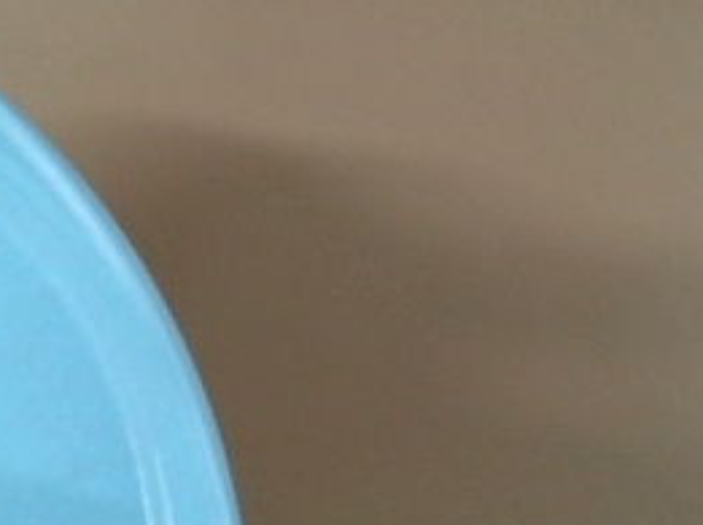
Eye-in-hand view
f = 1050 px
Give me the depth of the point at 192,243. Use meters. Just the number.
0.343
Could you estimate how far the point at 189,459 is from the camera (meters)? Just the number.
0.172
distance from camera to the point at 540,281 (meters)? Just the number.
0.344
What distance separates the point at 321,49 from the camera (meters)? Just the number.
0.330
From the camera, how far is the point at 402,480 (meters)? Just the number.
0.358
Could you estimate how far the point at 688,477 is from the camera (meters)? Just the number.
0.357
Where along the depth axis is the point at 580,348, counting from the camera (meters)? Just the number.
0.348
